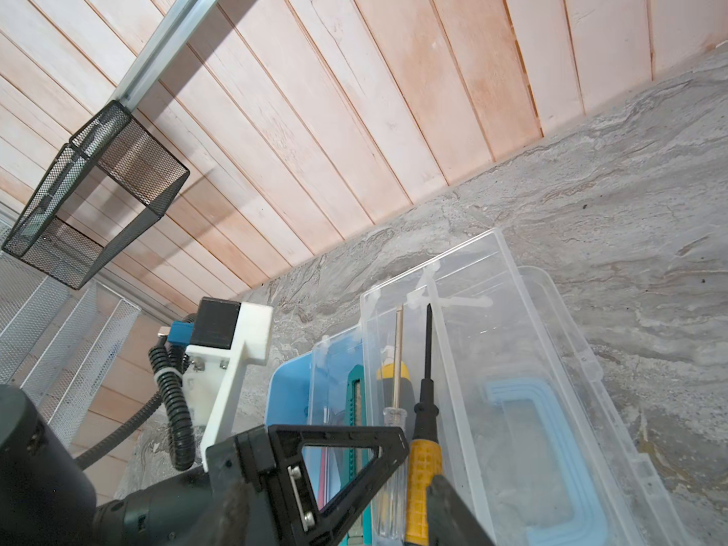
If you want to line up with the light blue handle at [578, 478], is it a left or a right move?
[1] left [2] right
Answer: [2]
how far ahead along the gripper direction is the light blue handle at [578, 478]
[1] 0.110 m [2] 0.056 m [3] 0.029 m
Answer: [1]
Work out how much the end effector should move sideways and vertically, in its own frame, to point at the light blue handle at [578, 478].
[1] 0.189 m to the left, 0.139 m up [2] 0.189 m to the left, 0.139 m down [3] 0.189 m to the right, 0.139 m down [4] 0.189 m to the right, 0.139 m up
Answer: [3]
